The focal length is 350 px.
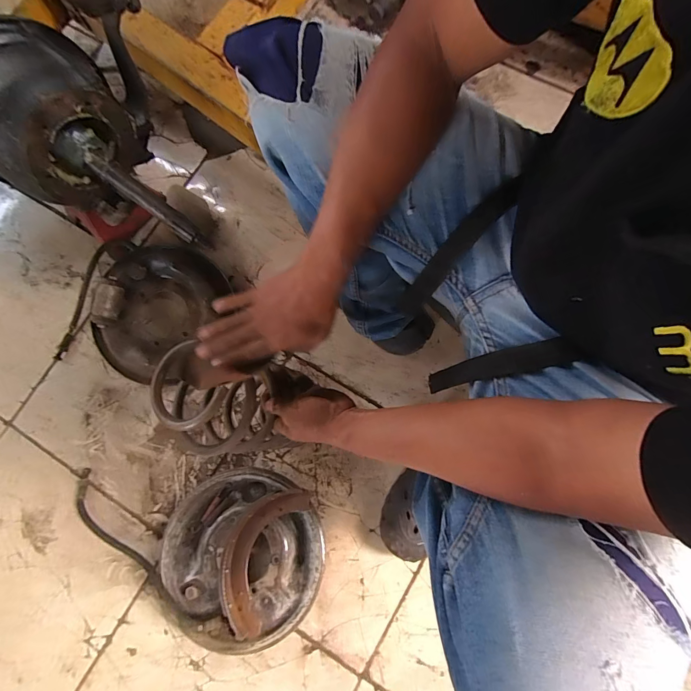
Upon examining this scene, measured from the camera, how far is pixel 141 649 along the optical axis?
605 millimetres

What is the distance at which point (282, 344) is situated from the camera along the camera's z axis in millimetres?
381

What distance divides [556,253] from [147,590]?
2.614 feet

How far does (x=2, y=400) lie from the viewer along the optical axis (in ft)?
2.261

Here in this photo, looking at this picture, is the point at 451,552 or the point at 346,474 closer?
the point at 451,552

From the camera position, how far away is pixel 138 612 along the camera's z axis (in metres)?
0.615

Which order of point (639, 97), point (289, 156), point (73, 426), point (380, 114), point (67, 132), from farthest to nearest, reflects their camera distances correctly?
point (73, 426), point (67, 132), point (289, 156), point (380, 114), point (639, 97)

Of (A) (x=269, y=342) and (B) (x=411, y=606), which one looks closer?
(A) (x=269, y=342)

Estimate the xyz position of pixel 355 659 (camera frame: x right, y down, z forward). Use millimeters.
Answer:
(18, 533, 599)

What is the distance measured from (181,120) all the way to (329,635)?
1.102 metres

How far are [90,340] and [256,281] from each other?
354mm

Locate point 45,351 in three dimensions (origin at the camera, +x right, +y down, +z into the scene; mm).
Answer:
(-596, 12, 701)

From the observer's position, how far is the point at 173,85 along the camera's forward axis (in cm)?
66.7

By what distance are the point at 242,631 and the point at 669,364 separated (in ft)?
2.103

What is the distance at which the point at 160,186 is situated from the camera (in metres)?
0.774

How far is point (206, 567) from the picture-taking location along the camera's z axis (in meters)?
0.592

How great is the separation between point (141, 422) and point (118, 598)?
30.2 centimetres

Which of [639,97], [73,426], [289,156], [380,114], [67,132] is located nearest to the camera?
[639,97]

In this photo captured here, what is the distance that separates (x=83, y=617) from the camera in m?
0.612

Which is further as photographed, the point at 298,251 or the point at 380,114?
the point at 298,251

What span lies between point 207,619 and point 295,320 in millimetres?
527

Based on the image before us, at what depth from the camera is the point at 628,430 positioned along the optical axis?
226mm

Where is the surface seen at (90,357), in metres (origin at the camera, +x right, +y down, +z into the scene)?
(-0.510, 0.023, 0.706)
